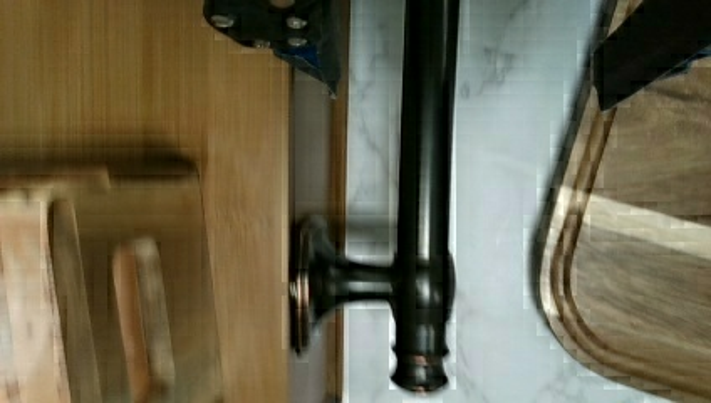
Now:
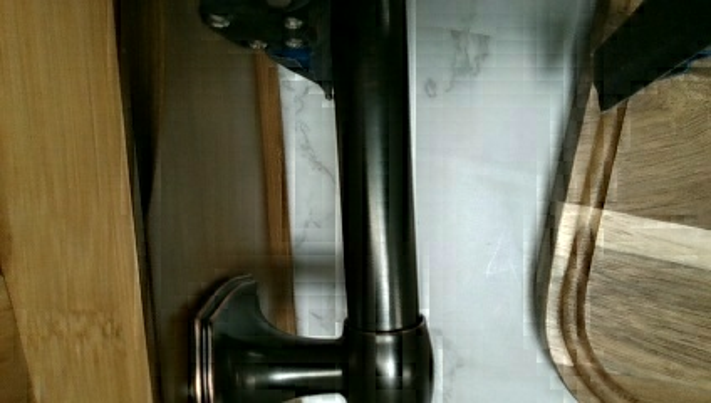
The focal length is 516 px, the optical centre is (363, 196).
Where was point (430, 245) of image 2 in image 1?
[453, 216]
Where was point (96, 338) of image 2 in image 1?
[256, 227]
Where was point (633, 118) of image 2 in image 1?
[618, 126]
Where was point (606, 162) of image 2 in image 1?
[595, 157]
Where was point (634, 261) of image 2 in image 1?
[612, 236]
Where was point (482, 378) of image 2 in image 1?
[486, 325]
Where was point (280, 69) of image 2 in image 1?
[348, 68]
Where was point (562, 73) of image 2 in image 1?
[567, 88]
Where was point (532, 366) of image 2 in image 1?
[527, 318]
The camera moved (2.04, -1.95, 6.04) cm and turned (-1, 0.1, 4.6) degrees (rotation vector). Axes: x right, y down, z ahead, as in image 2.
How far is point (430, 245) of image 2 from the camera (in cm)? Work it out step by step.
Same point in image 1: (453, 216)
Lens distortion: small
Without the rotation = (453, 216) rotated by (1, -0.1, -4.6) degrees = (453, 200)
Disparity in y = 200 − 245 = -45 px
Pixels from centre = 200 − 196 = 4 px
Depth = (focal length × move down − pixels from centre × move ahead) / disparity = (516 × (-1.95) − 4 × 6.04) / (-45) = (-1006.2 − 24.16) / (-45) = -1030.36 / (-45) = 22.9 cm
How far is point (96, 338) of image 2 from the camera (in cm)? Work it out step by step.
Same point in image 1: (256, 227)
Lens distortion: small
Without the rotation = (256, 227) rotated by (1, -0.1, -4.6) degrees = (258, 226)
Disparity in x = 258 − 96 = 162 px
Pixels from centre = 258 − 363 = -105 px
Depth = (focal length × move right − pixels from centre × move ahead) / disparity = (516 × 2.04 − (-105) × 6.04) / 162 = (1052.64 − (-634.2)) / 162 = 1686.84 / 162 = 10.4 cm
